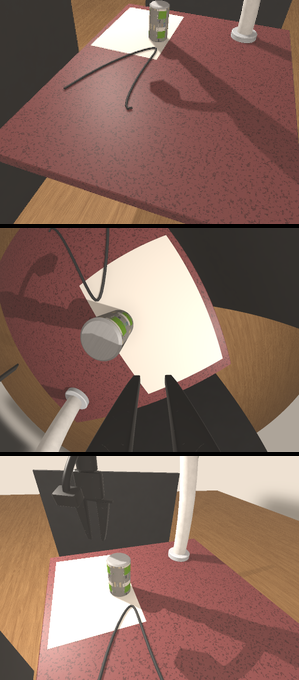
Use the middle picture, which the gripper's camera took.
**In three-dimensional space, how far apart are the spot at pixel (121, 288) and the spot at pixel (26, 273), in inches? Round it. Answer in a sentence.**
The 3D distance between the spot at pixel (121, 288) and the spot at pixel (26, 273) comes to 14 in.

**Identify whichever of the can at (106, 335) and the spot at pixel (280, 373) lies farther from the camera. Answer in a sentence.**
Of the two, the can at (106, 335) and the spot at pixel (280, 373), the farther is the spot at pixel (280, 373).

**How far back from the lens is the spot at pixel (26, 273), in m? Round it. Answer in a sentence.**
Looking through the camera, the spot at pixel (26, 273) is about 0.22 m away.

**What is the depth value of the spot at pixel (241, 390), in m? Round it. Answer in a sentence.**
In this image, the depth of the spot at pixel (241, 390) is roughly 1.36 m.

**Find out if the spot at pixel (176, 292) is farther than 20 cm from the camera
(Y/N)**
Y.

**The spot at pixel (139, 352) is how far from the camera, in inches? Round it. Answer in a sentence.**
From the viewpoint of this photo, the spot at pixel (139, 352) is 12 in away.

